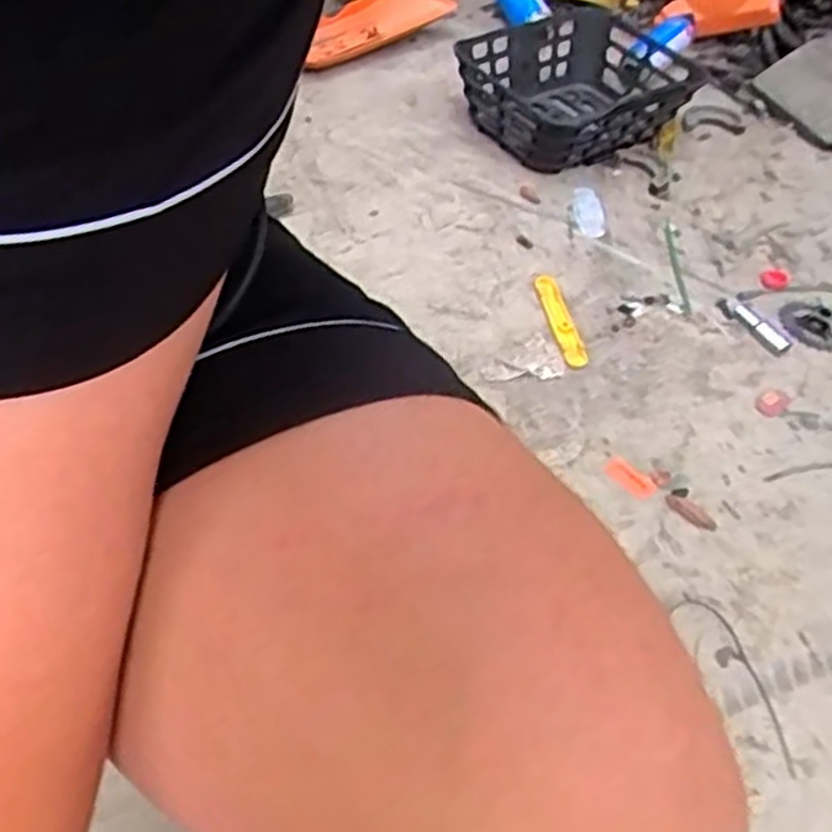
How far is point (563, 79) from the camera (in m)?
1.25
